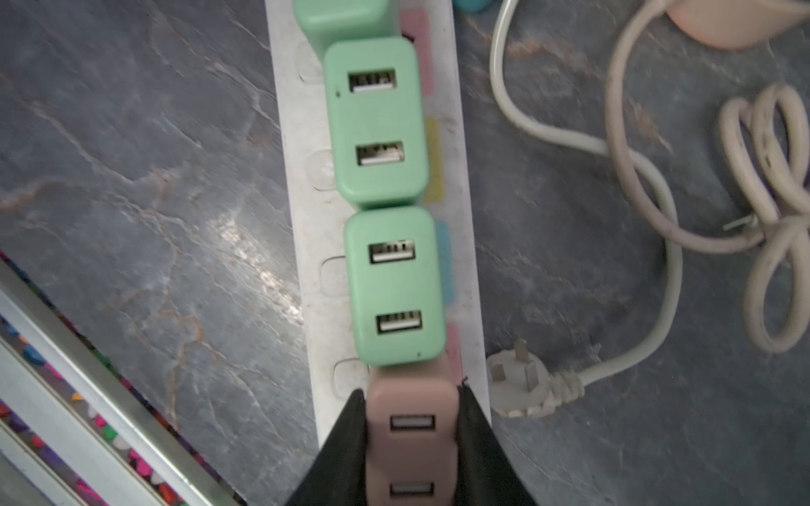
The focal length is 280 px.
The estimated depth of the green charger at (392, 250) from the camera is 0.08 m.
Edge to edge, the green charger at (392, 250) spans 0.03 m.
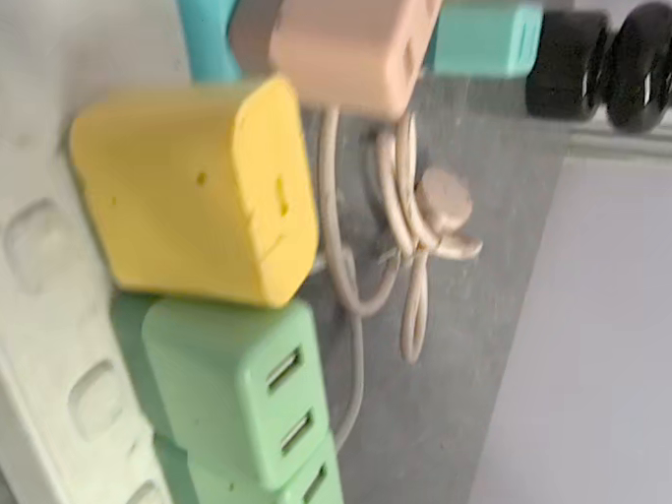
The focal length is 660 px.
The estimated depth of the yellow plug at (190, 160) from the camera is 0.13 m.
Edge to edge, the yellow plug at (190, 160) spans 0.05 m.
